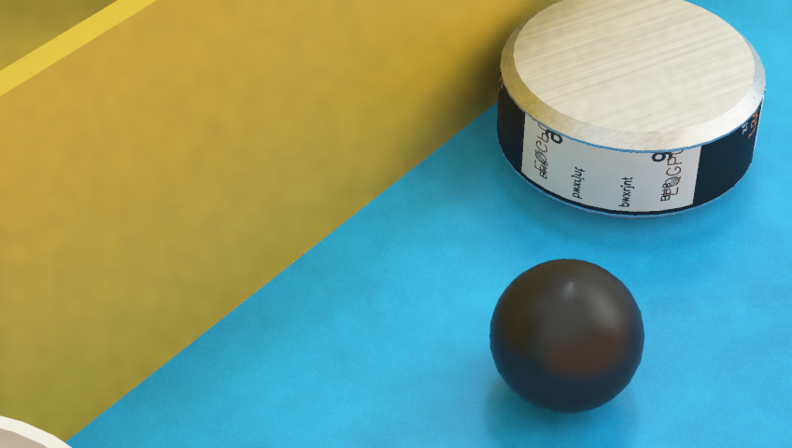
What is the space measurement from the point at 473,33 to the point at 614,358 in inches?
5.67

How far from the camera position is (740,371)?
0.507 metres

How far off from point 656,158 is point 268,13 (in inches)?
5.28

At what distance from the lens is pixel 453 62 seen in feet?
1.862

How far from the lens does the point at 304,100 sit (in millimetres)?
508

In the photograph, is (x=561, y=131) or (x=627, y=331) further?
(x=561, y=131)

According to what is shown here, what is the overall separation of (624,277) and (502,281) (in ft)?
0.123

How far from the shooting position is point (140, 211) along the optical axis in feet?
1.536

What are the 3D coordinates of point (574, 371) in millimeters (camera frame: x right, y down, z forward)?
(48, 39, 468)

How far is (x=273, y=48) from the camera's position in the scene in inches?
19.08

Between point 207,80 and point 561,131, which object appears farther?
point 561,131

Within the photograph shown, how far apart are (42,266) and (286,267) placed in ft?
0.360

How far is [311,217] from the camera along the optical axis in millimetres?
539

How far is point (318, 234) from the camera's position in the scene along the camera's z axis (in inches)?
21.52

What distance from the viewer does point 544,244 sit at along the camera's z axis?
21.59 inches

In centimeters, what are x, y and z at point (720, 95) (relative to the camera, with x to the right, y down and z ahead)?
(10.1, -4.0, 54.9)

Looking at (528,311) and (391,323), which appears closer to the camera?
(528,311)
